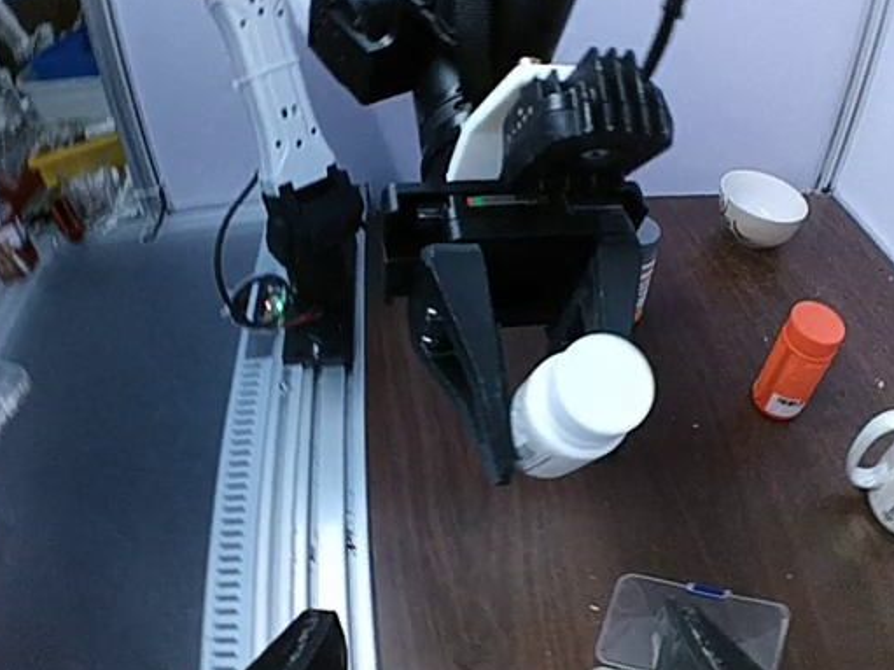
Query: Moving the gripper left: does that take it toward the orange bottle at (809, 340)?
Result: No
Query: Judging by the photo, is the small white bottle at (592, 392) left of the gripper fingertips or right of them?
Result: right
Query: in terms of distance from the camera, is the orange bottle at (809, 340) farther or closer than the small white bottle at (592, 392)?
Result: farther
